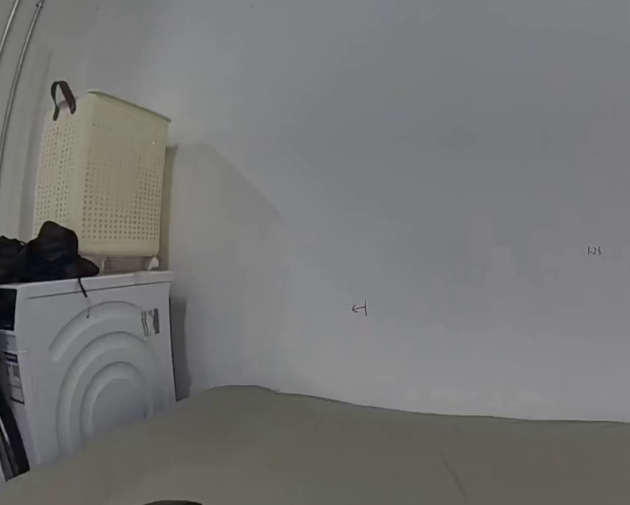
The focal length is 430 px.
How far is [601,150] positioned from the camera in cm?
96.0

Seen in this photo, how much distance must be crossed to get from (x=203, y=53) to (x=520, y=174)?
3.935ft

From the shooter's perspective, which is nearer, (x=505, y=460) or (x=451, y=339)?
(x=505, y=460)

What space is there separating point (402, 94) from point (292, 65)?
1.277 feet

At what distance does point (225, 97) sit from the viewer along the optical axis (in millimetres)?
1435

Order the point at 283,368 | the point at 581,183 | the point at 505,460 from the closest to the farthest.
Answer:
1. the point at 505,460
2. the point at 581,183
3. the point at 283,368

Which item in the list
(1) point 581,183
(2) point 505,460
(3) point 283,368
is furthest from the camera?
(3) point 283,368

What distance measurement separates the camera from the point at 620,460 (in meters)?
0.634

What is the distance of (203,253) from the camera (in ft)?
4.680

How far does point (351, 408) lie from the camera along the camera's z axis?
111.2 centimetres

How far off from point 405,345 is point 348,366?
7.25 inches

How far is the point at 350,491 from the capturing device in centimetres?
66.1

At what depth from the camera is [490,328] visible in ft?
3.462

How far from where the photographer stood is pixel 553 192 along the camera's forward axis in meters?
1.008

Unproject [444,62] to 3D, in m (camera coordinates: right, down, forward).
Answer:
(0.340, -0.566, 1.147)

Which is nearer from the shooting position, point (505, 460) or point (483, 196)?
point (505, 460)

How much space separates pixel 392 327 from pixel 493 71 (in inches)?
31.16

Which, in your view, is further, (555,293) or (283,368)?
(283,368)

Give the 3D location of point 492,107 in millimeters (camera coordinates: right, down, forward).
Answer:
(465, -419, 1087)

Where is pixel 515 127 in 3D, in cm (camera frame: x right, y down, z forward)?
(52.5, -36.1, 105.9)

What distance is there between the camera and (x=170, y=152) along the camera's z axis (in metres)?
1.515

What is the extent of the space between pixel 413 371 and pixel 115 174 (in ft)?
3.410

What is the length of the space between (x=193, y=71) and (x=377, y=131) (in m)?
0.775
